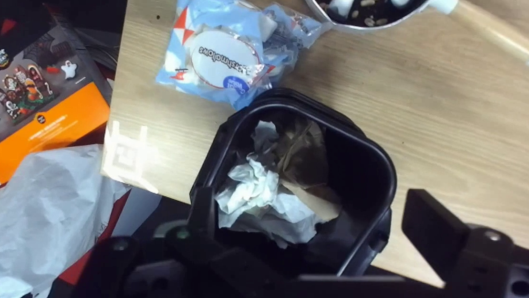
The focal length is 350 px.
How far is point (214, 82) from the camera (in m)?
0.456
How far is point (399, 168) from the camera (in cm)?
53.4
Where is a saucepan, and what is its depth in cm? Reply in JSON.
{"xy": [486, 25], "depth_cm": 39.6}
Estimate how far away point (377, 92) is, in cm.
50.9
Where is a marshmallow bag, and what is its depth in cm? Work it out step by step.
Pixel: (236, 43)
Edge pixels: (172, 29), (292, 68)
Apparent size = sqrt((292 - 172)^2 + (68 - 29)^2) = 126 px
Physical size: about 16.6 cm
Distance = focal length * physical size / apparent size = 350 * 16.6 / 126 = 46.1 cm
